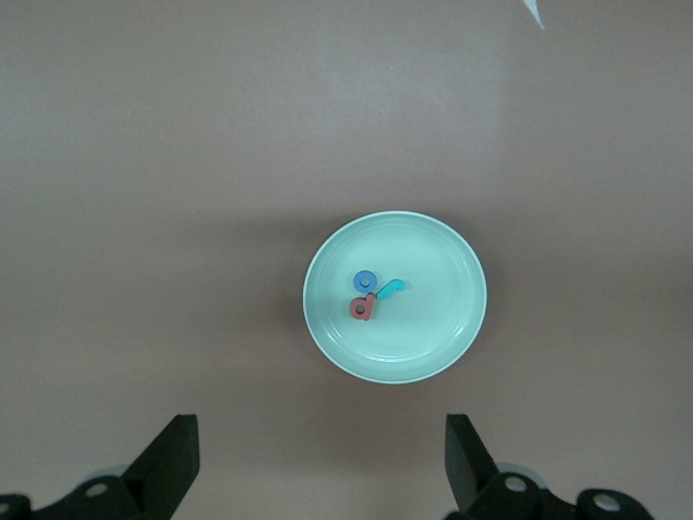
[request] How far is it, along the gripper's heading, from the fingertips to the blue plate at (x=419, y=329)? Answer in a sentence.
[reply] The remaining forward travel before the fingers are even with the blue plate is 315 mm.
[request] What lateral offset do the fingertips have to make up to be aligned with the blue plate? Answer in a sentence.
[reply] The side offset from the fingertips to the blue plate works out to 90 mm right.
